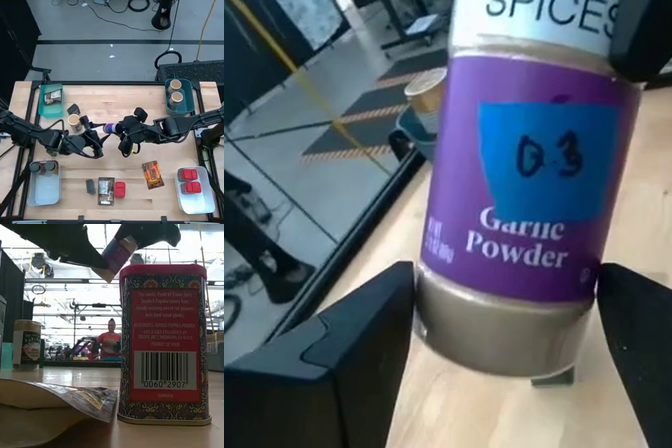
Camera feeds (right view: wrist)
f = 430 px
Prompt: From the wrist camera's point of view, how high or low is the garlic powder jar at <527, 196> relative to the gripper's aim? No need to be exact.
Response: 3 centimetres up

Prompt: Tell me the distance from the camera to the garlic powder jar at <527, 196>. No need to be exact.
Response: approx. 9 centimetres

